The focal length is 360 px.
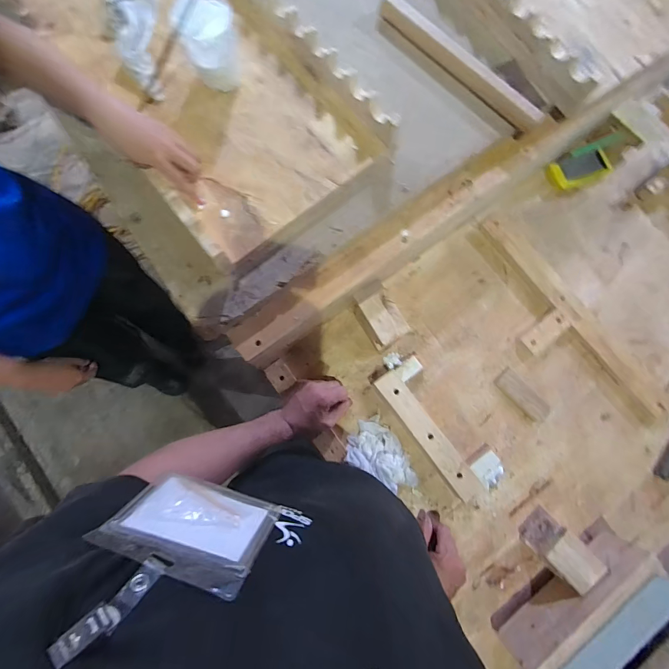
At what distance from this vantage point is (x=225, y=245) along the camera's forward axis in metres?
0.546

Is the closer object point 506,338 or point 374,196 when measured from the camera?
point 374,196

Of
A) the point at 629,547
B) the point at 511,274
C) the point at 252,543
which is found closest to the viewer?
the point at 252,543

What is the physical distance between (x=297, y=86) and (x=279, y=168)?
0.511 feet

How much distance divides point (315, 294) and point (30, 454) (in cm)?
152.5

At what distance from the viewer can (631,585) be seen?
51.3 cm

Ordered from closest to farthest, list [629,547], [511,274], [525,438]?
[629,547] < [525,438] < [511,274]

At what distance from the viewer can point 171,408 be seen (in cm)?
154.5

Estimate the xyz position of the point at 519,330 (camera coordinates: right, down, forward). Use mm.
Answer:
(360, -7, 700)

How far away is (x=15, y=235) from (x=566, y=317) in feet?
3.108

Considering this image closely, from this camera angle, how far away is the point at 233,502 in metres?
0.274

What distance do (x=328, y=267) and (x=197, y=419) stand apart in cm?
122.5

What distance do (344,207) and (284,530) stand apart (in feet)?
1.551

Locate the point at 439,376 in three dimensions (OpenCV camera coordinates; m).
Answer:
(0.200, 0.079, 0.686)

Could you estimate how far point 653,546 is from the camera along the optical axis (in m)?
0.607

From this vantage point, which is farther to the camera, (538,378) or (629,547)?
(538,378)

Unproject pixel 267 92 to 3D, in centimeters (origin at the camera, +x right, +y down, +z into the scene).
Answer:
(-11.1, -40.2, 59.6)

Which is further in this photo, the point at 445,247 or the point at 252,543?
the point at 445,247

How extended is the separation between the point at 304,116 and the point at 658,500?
0.901 metres

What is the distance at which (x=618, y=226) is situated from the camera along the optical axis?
769mm

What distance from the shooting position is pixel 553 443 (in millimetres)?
664

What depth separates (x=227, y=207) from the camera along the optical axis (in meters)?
0.560

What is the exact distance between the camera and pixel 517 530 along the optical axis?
0.629m
